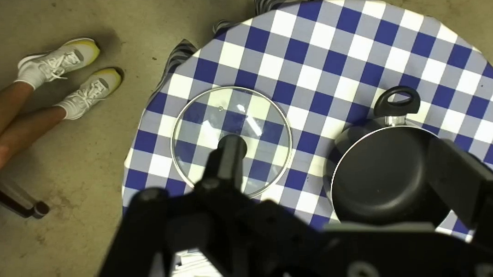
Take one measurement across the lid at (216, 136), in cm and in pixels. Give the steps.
Physical size ≈ 24.6 cm
Edge pixels: (173, 129), (292, 149)
Size in the image = √((292 - 173)² + (149 - 129)²) = 121 px
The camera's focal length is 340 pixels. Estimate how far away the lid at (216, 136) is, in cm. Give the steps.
Depth = focal length × physical size / size in the image = 340 × 24.6 / 121 = 69.1 cm
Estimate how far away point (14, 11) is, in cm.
127.6
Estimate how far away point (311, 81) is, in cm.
68.1
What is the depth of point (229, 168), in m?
0.127
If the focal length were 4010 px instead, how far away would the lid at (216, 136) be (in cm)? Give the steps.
Depth = focal length × physical size / size in the image = 4010 × 24.6 / 121 = 815.3 cm
